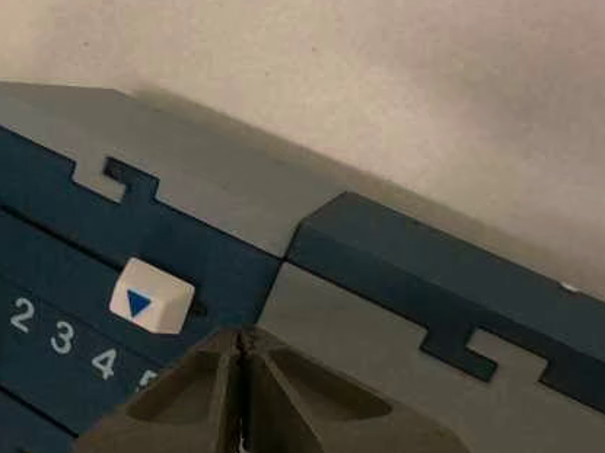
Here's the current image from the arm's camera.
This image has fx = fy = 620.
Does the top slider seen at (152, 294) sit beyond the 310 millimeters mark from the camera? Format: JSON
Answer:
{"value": false}
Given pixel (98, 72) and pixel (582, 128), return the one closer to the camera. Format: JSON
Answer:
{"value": "pixel (582, 128)"}
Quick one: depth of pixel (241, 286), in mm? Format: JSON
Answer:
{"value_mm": 154}
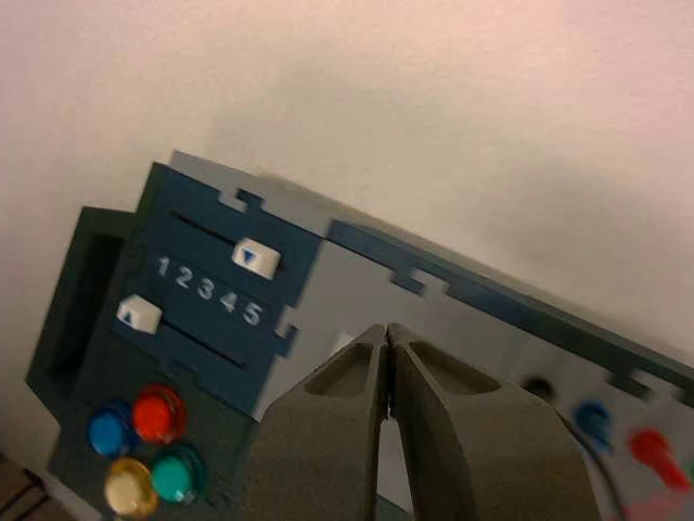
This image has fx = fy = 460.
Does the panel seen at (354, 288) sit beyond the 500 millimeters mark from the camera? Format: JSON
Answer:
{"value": false}
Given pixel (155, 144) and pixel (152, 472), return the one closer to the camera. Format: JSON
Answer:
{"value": "pixel (152, 472)"}
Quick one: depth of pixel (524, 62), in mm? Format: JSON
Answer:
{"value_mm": 270}
